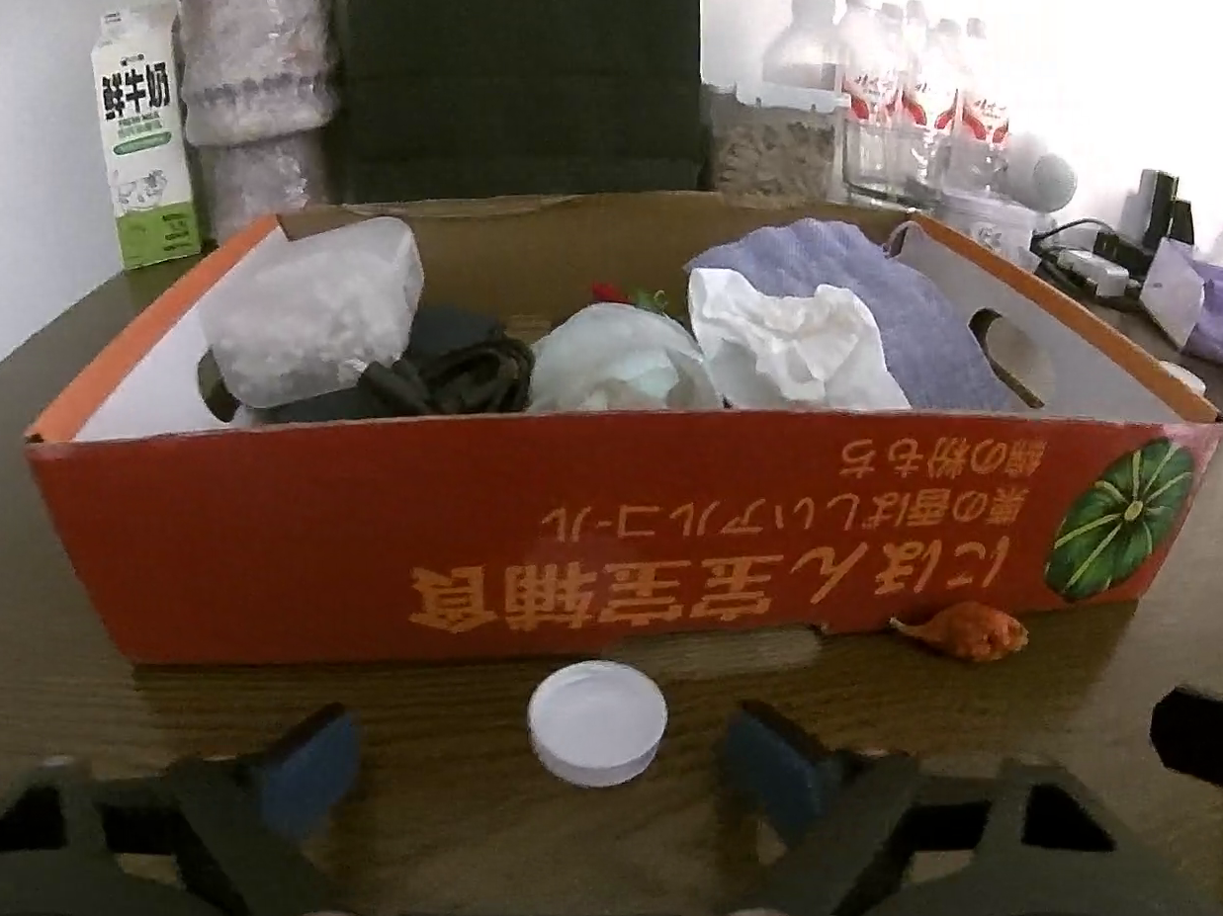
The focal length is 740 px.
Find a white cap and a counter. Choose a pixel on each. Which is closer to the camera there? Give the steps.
White cap: at (596, 727), depth ≈ 16.0 cm
Counter: at (8, 663), depth ≈ 18.5 cm
Compare the depths: 16.0 < 18.5
Closer to the camera: white cap
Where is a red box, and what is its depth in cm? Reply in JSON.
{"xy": [601, 544], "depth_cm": 16.0}
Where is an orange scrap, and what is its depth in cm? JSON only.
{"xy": [969, 633], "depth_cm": 17.6}
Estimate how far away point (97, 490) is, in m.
0.143
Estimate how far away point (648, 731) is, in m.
0.159
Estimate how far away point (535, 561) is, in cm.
16.2
